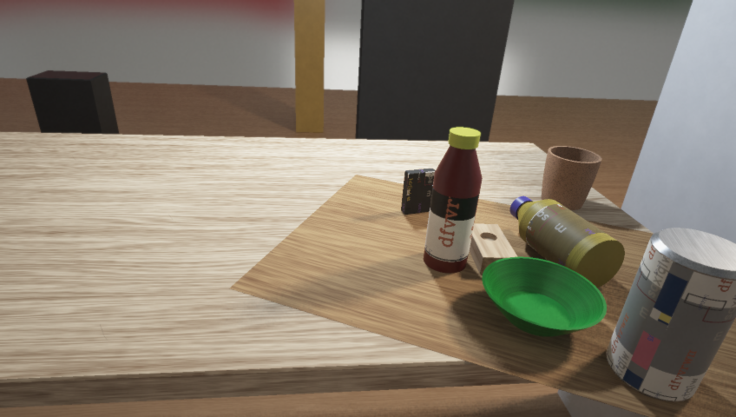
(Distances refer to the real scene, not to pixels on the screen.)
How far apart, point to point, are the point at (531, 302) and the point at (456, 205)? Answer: 120mm
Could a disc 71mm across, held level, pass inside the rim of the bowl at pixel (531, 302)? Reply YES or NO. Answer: YES
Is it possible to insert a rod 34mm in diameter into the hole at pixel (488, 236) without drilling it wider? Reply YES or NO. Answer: NO
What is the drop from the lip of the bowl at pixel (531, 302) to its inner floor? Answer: 26mm
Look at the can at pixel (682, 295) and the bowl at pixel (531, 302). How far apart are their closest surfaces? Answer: 11mm
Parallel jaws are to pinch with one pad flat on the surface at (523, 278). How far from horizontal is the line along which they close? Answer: 41 degrees
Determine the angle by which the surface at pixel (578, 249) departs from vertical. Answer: 34 degrees
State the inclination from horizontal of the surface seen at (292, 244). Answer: 0 degrees
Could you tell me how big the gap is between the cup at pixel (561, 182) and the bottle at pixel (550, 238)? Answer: 86mm
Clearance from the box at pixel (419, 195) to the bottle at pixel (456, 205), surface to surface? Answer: 91mm
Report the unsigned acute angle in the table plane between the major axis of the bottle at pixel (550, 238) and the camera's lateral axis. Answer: 72 degrees
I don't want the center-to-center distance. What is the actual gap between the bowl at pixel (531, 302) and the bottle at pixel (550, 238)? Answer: 5mm
